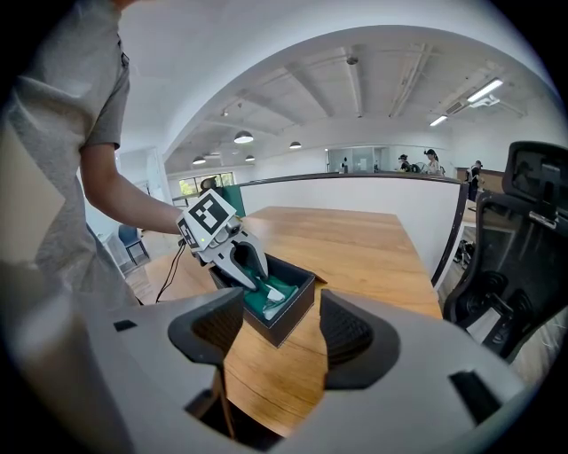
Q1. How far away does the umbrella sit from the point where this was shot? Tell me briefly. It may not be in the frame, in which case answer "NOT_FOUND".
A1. NOT_FOUND

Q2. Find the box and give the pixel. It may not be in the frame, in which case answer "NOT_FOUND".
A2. (292,311)

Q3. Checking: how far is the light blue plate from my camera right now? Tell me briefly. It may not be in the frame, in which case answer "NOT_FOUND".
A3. NOT_FOUND

